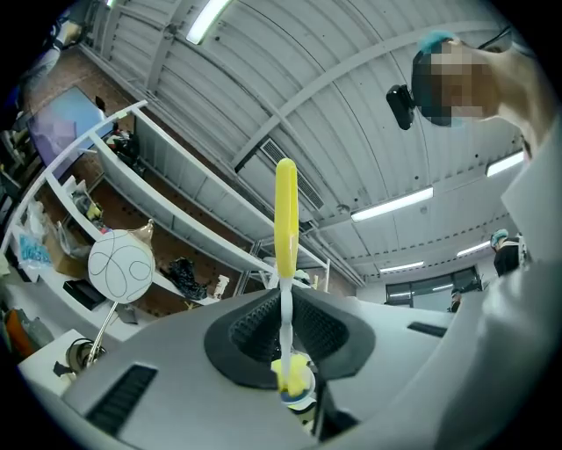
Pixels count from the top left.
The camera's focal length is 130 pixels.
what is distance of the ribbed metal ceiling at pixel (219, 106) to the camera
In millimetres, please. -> 1382
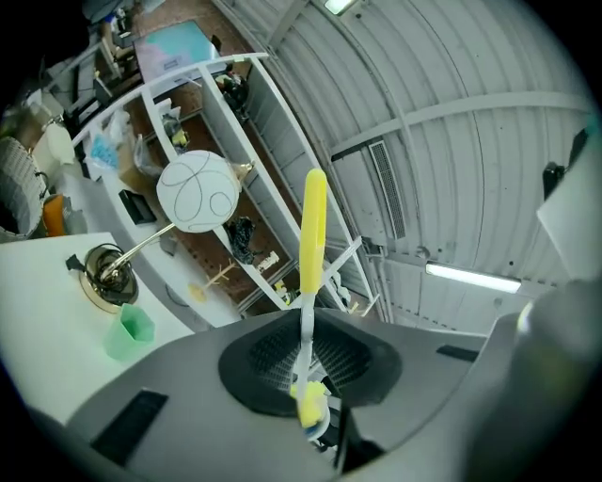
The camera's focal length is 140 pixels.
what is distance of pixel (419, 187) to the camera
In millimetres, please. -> 1406
